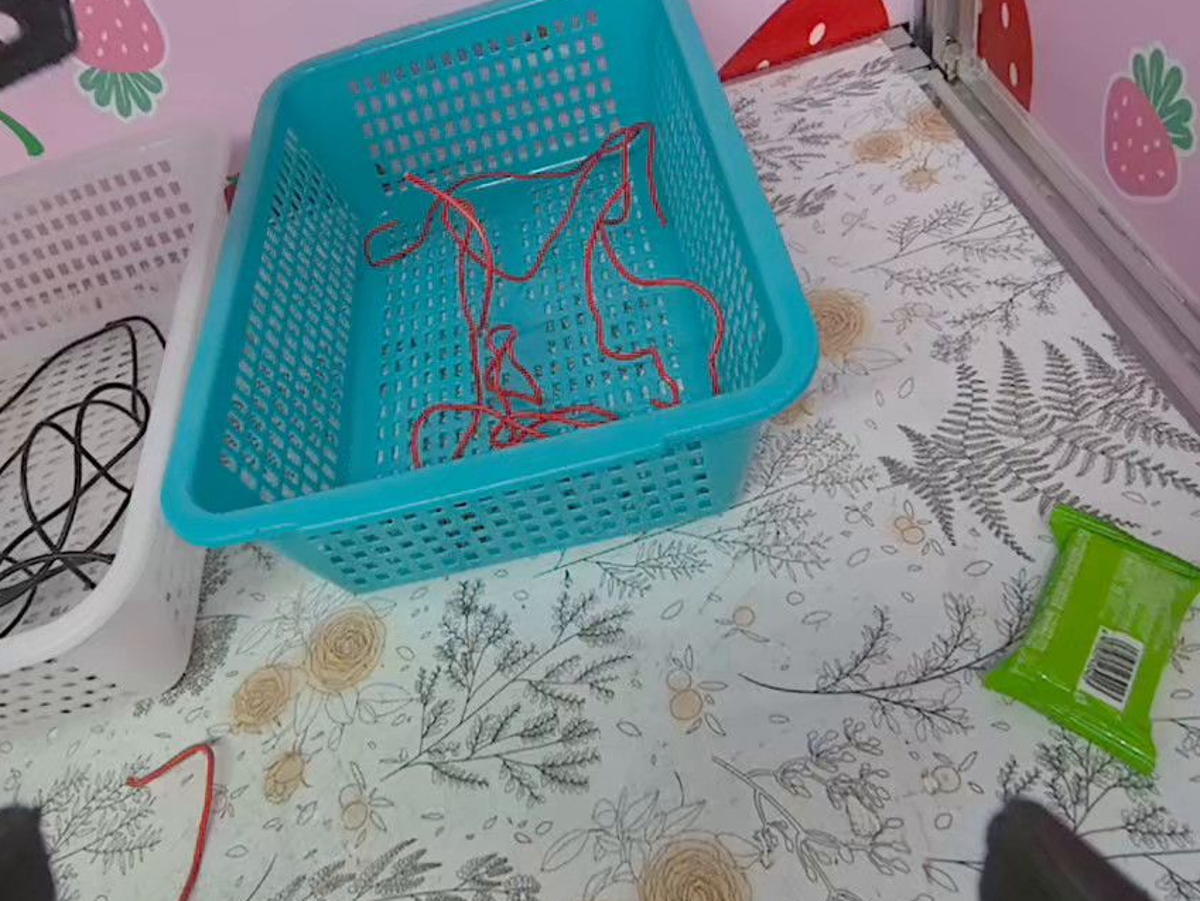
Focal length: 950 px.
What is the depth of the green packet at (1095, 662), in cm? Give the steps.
Real span ~ 7.5 cm
Endpoints: (1069, 731), (1142, 541)
Span in pixels = sqrt((1142 - 1069)**2 + (731 - 541)**2) = 204 px
Depth = focal length * real span / span in pixels = 950 * 7.5 / 204 = 34.9 cm
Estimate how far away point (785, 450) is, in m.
0.445
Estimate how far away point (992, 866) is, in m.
0.094
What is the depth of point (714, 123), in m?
0.449
